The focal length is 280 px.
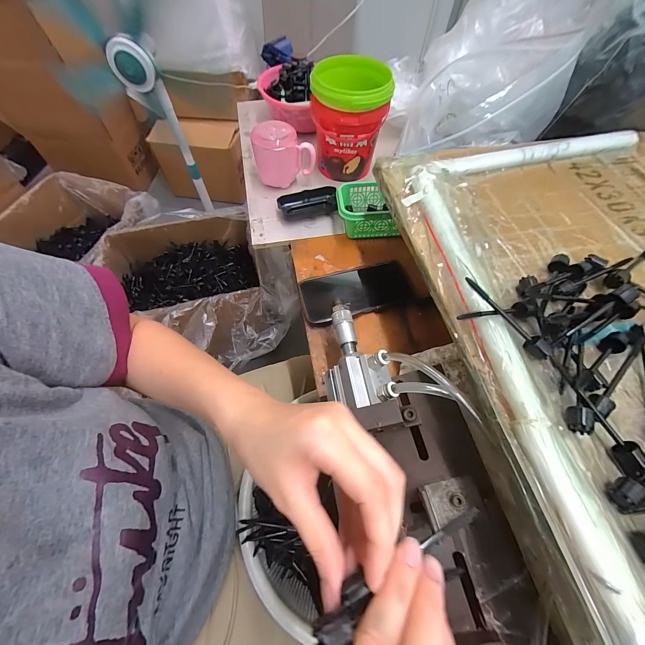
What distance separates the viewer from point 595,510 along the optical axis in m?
0.17

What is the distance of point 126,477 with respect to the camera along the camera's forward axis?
0.644ft

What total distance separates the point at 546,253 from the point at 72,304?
17.36 inches

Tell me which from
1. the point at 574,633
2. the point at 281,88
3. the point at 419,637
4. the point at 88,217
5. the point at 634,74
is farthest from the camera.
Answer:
the point at 88,217

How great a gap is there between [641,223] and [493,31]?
41.7 cm

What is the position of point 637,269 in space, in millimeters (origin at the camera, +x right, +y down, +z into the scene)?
(314, -53, 280)

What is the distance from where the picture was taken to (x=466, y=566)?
0.24 metres

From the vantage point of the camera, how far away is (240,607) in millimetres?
382

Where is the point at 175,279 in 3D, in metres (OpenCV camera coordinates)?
(-0.452, -0.134, 0.865)

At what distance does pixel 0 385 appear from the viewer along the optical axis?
159mm

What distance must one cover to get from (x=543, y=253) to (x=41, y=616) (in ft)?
1.51

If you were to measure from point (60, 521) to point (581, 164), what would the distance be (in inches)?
24.27

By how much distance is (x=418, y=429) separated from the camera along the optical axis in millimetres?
289

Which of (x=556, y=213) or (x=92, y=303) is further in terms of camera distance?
(x=556, y=213)

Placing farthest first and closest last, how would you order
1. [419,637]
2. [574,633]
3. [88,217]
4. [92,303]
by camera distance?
[88,217] > [92,303] > [574,633] > [419,637]

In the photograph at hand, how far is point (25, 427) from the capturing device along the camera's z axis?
15.8cm

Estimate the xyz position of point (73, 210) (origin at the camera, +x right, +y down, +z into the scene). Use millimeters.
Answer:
(-957, -430, 1078)

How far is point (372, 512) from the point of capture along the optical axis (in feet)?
0.45

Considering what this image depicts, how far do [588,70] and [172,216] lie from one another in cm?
97.6

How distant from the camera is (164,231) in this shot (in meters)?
0.87

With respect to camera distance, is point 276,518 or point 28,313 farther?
point 276,518

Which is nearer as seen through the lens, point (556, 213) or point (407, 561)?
point (407, 561)

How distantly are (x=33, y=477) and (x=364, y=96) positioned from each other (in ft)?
1.84
